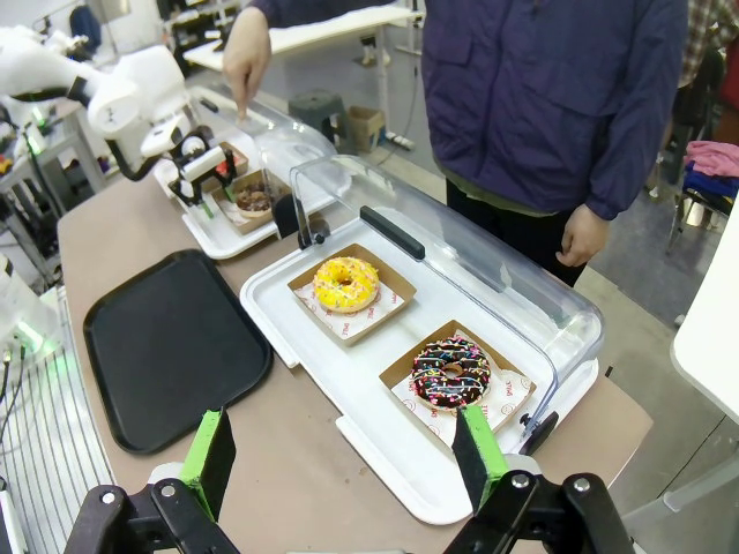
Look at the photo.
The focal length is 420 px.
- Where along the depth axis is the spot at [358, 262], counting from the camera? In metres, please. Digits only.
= 0.584
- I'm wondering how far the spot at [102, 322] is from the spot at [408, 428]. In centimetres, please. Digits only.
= 54.5
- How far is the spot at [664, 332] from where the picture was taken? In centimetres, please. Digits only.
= 128.7
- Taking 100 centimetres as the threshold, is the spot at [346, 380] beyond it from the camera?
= no
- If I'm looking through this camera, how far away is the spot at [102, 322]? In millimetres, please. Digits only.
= 637
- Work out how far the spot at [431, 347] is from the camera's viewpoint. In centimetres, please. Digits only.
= 50.5
